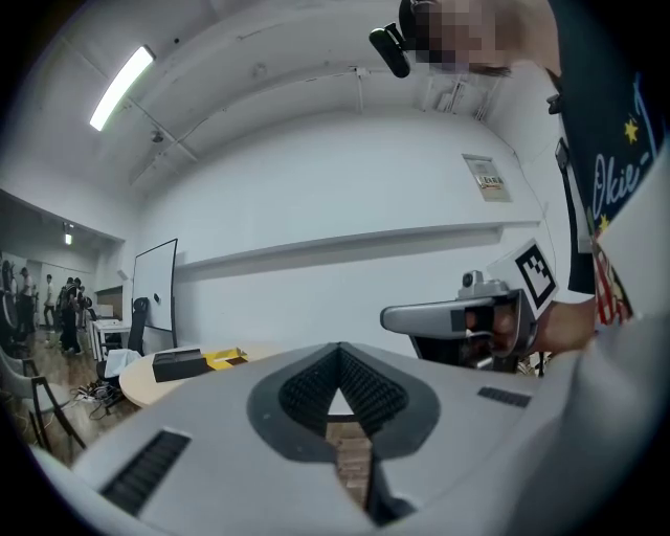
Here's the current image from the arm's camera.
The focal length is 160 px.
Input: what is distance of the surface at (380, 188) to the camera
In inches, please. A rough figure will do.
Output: In camera coordinates, the surface at (380, 188) has a depth of 42 in.
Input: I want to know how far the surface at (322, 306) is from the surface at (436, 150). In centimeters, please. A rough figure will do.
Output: From the surface at (322, 306) to the surface at (436, 150) it is 165 cm.
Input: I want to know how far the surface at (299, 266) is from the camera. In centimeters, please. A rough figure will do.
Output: Along the camera's viewing axis, the surface at (299, 266) is 121 cm out.
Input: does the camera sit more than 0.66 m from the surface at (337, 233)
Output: Yep.
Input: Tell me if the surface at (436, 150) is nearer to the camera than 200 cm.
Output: Yep.
